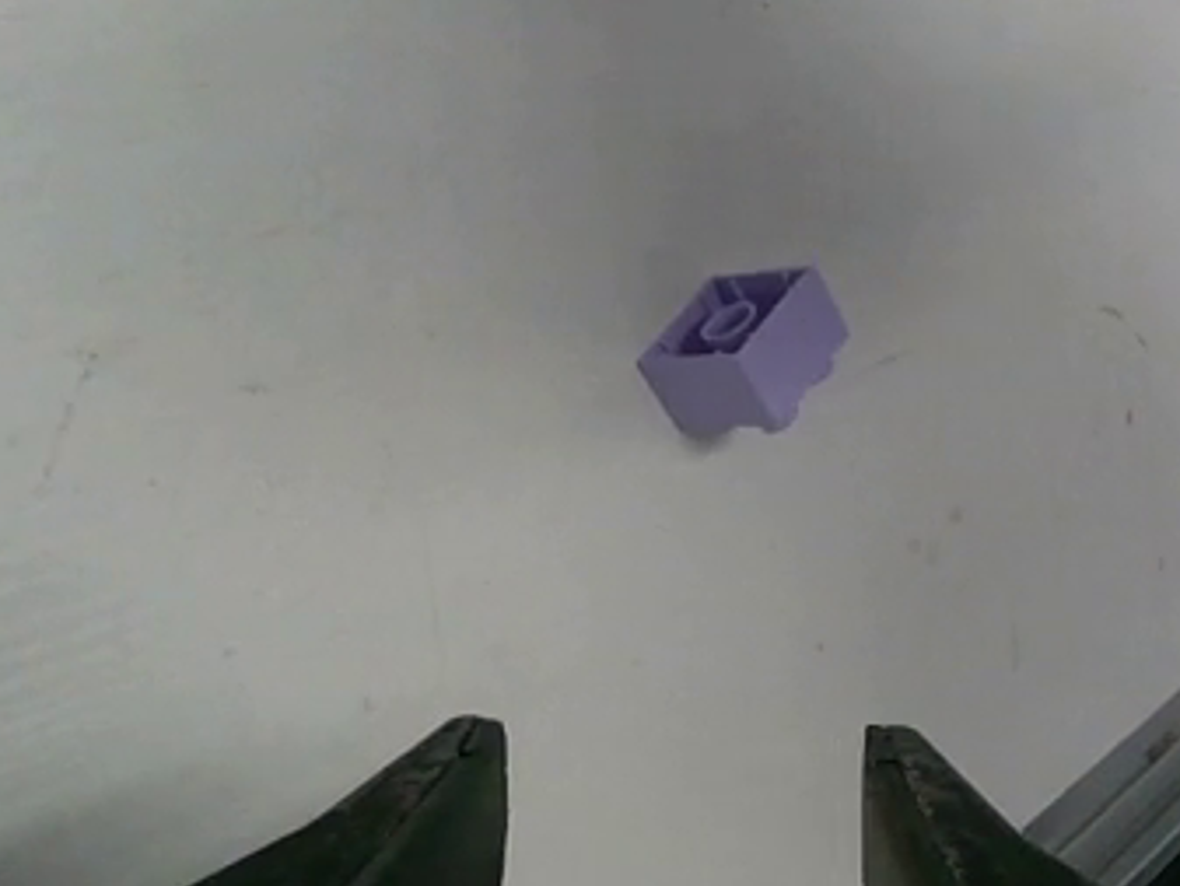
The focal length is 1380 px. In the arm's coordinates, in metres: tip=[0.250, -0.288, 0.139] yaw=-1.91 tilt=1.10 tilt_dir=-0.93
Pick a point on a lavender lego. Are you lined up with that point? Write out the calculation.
Lavender lego: at (761, 337)
Going straight down, the gripper lands at: (169, 672)
Error right in the picture: about 0.109 m
Error up in the picture: about 0.063 m
Picture right, in the arm's axes = (cos(yaw), sin(yaw)) = (cos(-1.91), sin(-1.91)) = (-0.333, -0.943)
Picture up, in the arm's axes = (-sin(yaw), cos(yaw)) = (0.943, -0.333)
Move = error right * picture right + error up * picture up = 0.109 * (-0.333, -0.943) + 0.063 * (0.943, -0.333) = (0.023, -0.124) m
New position = tip + move = (0.250, -0.288) + (0.023, -0.124) = (0.273, -0.412) m
Distance to move = sqrt(0.023^2 + (-0.124)^2) = 0.126 m
Lined up (within 0.02 m)? 0.126 >= 0.02, so no
